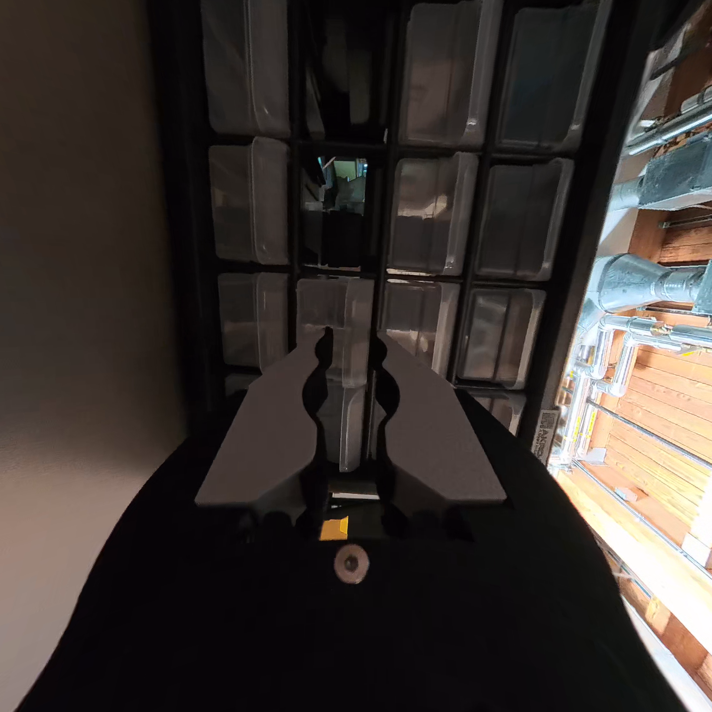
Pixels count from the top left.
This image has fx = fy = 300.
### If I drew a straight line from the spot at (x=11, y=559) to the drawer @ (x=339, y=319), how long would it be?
~5.6 in

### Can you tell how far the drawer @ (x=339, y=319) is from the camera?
~6.4 in

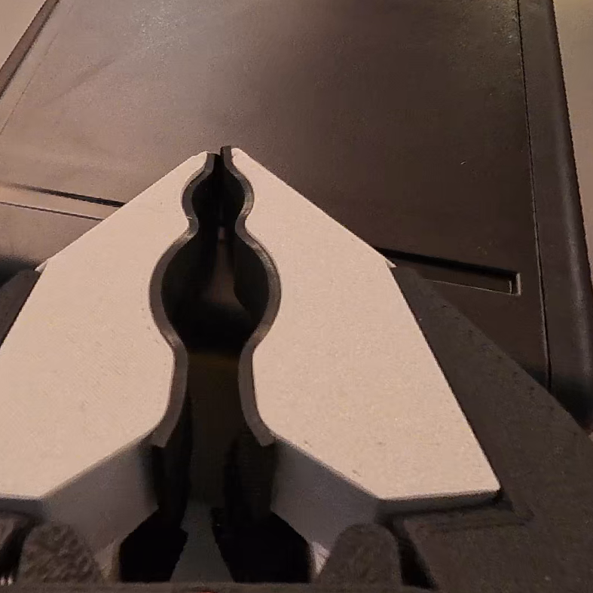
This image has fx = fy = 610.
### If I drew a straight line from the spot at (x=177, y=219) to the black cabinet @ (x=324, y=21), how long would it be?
~4.4 in

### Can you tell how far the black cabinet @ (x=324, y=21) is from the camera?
~7.2 in

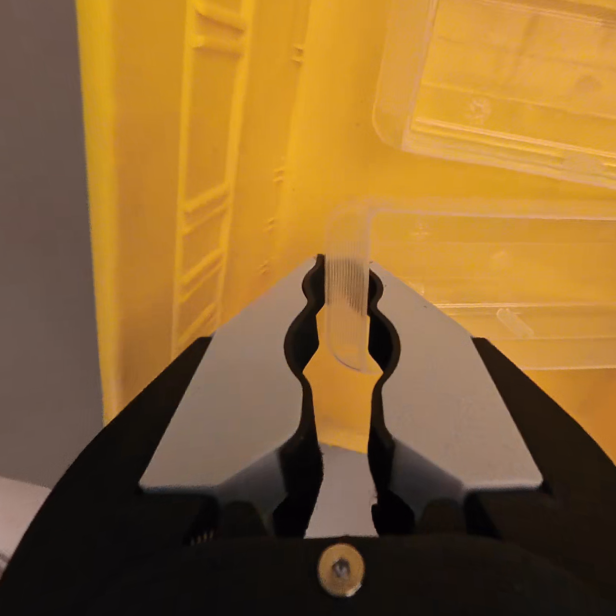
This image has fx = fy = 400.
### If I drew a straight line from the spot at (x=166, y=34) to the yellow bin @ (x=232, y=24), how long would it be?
~1.0 in

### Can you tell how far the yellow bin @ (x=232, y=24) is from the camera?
~3.9 in

